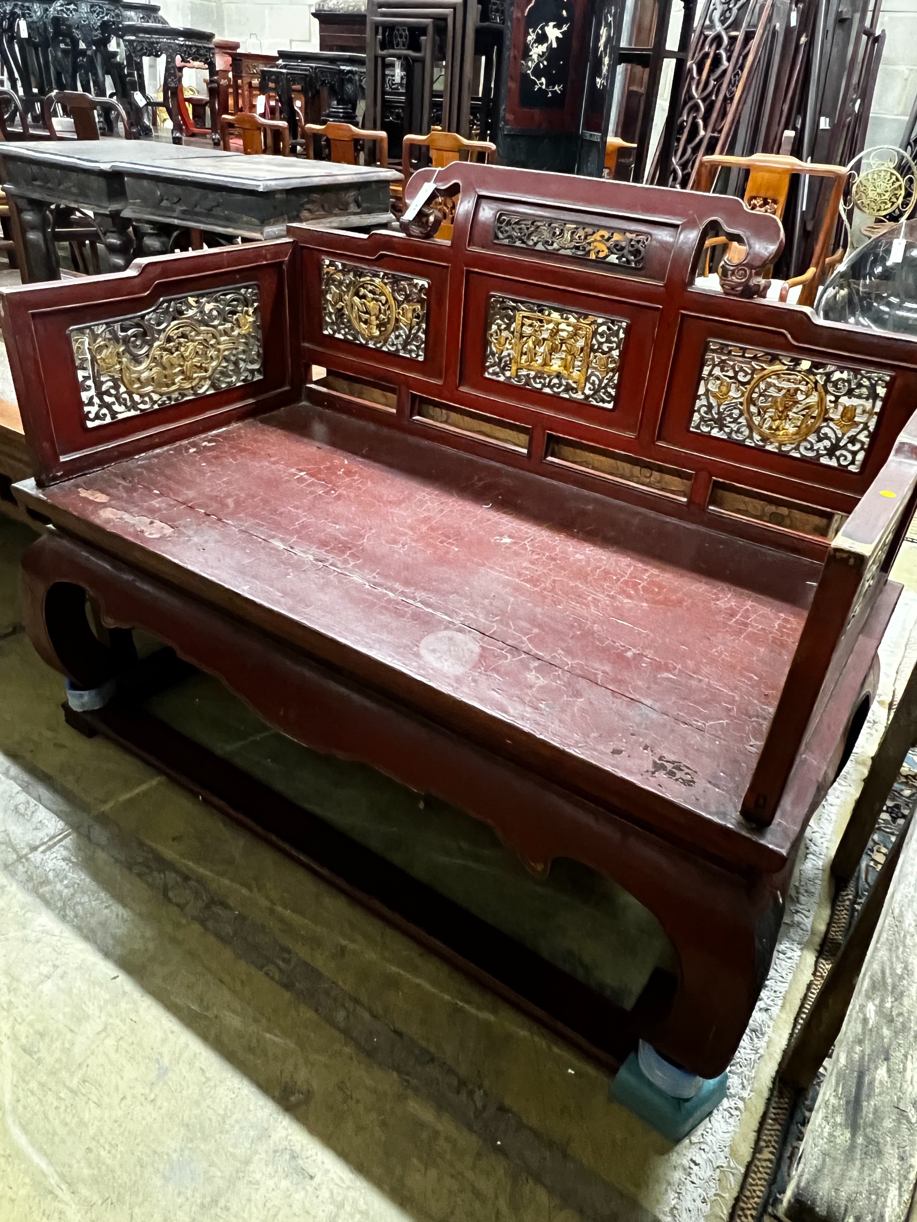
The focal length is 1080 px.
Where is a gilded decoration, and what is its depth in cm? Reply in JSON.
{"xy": [789, 403], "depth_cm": 165.6}
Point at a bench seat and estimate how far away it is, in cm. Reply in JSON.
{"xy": [477, 594], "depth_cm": 157.5}
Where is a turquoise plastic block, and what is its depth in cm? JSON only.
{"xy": [665, 1104], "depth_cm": 145.6}
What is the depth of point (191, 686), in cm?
224.0
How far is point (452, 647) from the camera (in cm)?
145.4
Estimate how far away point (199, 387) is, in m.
1.983
